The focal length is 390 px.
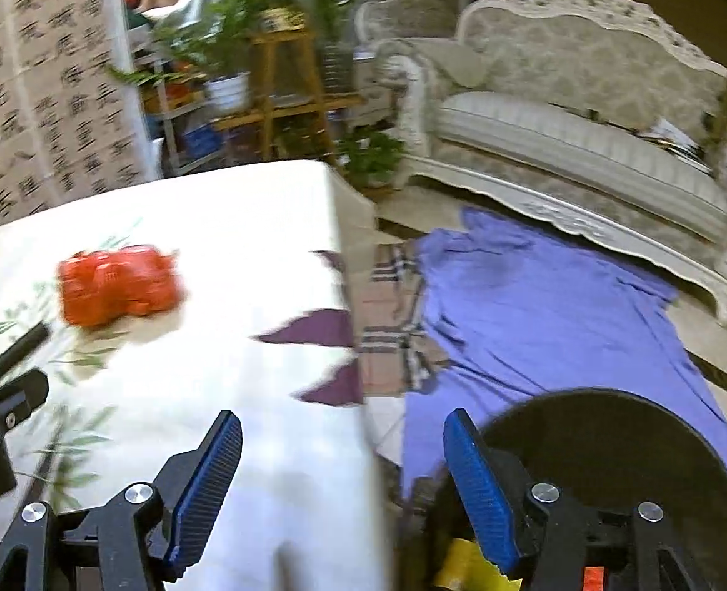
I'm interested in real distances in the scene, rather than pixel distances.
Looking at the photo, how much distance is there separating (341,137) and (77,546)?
1.633 meters

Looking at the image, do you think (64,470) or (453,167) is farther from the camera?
(453,167)

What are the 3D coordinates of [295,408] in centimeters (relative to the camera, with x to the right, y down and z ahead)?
(-2.9, 4.8, 15.9)

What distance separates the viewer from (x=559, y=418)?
0.242 metres

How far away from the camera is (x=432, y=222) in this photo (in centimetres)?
151.2

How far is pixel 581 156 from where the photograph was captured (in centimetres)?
116.4

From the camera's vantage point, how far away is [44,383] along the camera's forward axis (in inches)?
5.10

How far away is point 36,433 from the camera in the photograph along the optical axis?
138 millimetres

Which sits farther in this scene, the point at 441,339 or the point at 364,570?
the point at 441,339

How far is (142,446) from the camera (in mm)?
141

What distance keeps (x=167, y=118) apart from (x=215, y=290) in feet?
4.372

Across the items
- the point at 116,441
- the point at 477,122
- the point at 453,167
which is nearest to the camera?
the point at 116,441

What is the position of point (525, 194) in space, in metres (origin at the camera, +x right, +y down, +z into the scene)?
(0.644, -0.408, 1.407)

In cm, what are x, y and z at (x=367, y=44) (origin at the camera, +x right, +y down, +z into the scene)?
(6.0, -201.5, 262.6)

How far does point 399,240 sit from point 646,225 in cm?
96.1

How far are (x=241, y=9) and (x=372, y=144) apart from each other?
761 millimetres

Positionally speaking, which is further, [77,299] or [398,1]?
[398,1]

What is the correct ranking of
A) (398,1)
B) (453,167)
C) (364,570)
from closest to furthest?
(364,570) → (453,167) → (398,1)

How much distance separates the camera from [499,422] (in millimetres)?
227

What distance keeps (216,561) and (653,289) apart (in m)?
1.582

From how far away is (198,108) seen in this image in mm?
1327

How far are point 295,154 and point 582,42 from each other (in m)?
1.545

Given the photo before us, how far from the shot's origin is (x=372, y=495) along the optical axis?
0.131 metres
